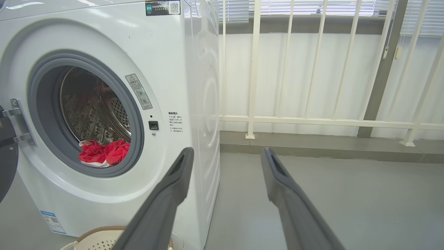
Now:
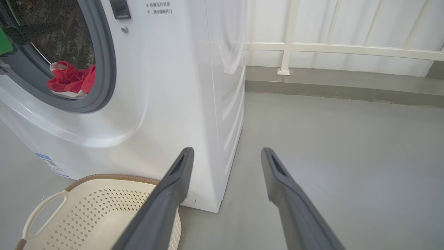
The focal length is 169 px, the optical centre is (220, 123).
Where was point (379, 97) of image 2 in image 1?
[322, 154]
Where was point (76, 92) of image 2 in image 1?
[101, 162]
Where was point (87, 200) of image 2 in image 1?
out of view
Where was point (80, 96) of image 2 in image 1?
[105, 165]
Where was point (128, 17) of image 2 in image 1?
[157, 129]
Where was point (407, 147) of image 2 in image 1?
[343, 193]
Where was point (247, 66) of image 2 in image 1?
[221, 132]
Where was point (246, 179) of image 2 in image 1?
[223, 227]
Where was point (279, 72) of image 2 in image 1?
[246, 136]
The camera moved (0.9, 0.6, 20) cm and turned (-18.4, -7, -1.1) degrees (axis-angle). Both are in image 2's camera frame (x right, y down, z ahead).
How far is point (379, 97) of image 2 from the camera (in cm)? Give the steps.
Match in image 1: (322, 154)
Lens distortion: too large to triangulate
Depth ≈ 77.2 cm
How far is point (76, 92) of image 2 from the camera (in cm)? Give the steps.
Match in image 1: (101, 162)
Lens distortion: too large to triangulate
Depth ≈ 33.9 cm
